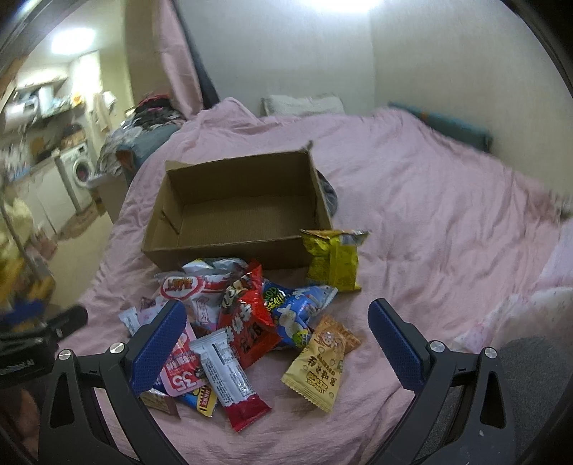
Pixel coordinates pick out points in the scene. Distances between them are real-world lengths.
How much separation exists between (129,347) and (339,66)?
2.036 metres

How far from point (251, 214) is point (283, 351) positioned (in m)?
0.272

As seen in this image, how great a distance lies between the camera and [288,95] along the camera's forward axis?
1.507m

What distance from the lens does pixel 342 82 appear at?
1.449m

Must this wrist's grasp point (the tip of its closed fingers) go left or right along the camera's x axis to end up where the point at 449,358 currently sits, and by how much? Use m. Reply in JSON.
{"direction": "right", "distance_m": 0.059}

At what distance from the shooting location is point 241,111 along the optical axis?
1058 millimetres

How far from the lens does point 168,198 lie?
1.263ft

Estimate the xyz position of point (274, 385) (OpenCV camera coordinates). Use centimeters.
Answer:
(-0.4, 15.8, 19.8)

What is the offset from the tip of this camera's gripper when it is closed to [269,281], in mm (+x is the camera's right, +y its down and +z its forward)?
(-13, 24, 172)

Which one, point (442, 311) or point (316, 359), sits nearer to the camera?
point (316, 359)

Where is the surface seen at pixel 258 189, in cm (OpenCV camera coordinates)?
(-3.9, -9.9, 44.5)

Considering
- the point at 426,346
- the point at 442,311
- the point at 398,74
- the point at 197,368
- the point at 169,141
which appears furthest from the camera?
the point at 398,74

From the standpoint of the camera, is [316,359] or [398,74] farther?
[398,74]

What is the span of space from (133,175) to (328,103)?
1511 mm

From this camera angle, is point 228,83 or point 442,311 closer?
point 442,311

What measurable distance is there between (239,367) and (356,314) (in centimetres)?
15.7

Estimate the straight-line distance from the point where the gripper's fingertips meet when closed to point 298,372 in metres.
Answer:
0.088

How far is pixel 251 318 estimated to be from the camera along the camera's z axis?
197 millimetres

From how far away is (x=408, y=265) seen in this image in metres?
0.305

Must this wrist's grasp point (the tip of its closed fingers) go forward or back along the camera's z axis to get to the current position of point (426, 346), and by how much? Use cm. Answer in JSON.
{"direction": "back", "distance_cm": 6.9}

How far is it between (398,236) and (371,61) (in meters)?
1.884

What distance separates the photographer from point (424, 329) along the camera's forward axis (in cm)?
22.1

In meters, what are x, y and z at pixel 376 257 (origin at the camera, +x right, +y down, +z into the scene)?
(0.167, 0.032, 0.345)

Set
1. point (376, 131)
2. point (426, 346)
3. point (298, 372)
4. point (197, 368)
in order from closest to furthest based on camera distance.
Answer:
point (426, 346)
point (298, 372)
point (197, 368)
point (376, 131)

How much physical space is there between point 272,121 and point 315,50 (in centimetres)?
93.1

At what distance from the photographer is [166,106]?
92.2cm

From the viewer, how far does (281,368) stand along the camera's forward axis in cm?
21.7
